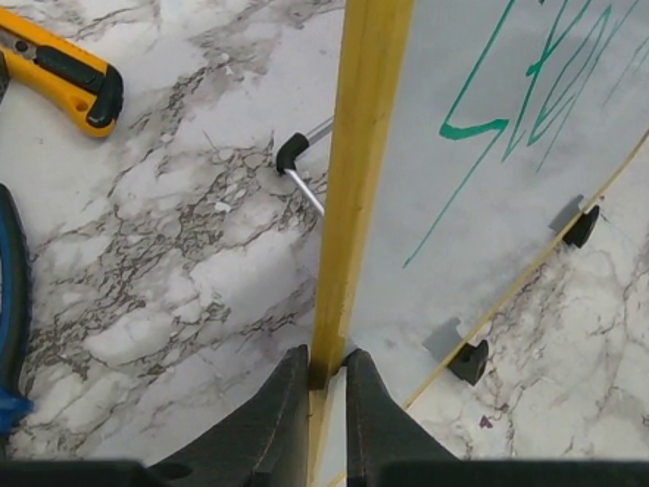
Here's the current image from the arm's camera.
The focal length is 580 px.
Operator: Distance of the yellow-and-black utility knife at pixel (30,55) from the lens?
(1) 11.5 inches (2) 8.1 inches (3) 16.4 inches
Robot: (1) 11.5 inches
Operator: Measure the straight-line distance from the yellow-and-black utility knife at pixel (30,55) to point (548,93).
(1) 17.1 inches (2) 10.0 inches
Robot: (2) 10.0 inches
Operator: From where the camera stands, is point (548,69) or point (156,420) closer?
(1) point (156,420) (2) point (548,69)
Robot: (2) point (548,69)
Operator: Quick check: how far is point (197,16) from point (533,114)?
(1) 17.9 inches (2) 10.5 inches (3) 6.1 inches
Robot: (2) 10.5 inches
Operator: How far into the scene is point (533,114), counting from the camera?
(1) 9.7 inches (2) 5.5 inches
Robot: (2) 5.5 inches
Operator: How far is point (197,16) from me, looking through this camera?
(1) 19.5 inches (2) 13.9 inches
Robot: (2) 13.9 inches
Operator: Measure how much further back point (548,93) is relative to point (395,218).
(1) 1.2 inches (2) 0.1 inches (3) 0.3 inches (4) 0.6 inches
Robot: (1) 1.2 inches
